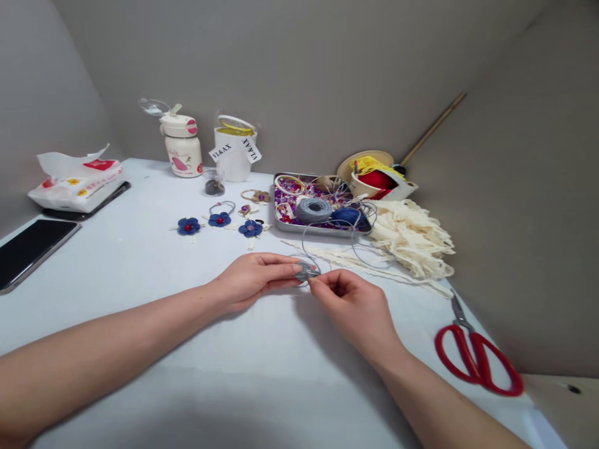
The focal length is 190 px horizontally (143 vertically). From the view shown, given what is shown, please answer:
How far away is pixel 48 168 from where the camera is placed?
0.785 feet

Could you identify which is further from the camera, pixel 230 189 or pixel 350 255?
pixel 230 189

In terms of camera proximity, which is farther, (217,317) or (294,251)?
(294,251)

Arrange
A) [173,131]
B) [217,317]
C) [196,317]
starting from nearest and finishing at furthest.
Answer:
[196,317]
[217,317]
[173,131]

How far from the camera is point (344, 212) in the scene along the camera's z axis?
42.3 cm

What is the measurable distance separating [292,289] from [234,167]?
412 millimetres

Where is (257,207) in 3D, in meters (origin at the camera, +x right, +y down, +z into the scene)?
(-0.098, -0.053, 0.438)

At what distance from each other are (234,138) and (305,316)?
48.4 cm

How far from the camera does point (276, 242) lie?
38.2 cm

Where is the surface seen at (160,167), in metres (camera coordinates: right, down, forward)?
(-0.394, -0.220, 0.484)

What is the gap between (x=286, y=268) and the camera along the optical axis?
255mm

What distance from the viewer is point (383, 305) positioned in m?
0.236

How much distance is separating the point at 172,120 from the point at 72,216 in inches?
13.04

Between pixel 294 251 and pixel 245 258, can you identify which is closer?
pixel 245 258

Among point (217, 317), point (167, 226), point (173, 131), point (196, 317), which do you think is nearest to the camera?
point (196, 317)

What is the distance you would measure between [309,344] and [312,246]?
20.6 centimetres

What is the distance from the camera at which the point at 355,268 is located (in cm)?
38.6

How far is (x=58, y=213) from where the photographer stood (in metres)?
0.276

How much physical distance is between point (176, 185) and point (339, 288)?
469 millimetres

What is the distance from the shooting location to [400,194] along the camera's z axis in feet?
1.611

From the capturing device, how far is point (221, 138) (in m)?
0.424

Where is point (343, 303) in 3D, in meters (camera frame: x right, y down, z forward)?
(0.046, 0.117, 0.232)

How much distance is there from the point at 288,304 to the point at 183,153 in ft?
1.593
